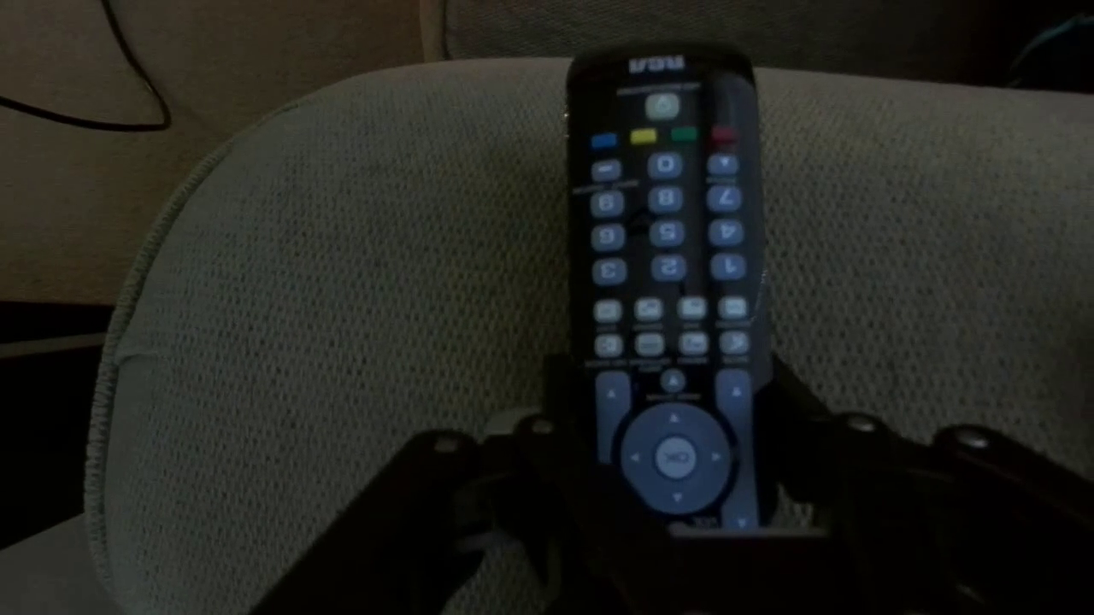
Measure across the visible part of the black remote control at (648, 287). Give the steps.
Actual size: about 4.8 cm
Edge pixels: (570, 289), (765, 285)
Size in the image = sqrt((765 - 570)^2 + (289 - 285)^2) = 195 px
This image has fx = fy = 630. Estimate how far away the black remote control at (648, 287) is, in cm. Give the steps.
Distance from the camera = focal length * actual size / size in the image = 630 * 4.8 / 195 = 15.5 cm
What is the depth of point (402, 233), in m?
0.192
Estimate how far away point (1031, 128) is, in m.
0.211
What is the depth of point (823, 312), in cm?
17.6
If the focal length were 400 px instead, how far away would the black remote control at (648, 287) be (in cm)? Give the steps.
Distance from the camera = focal length * actual size / size in the image = 400 * 4.8 / 195 = 9.8 cm
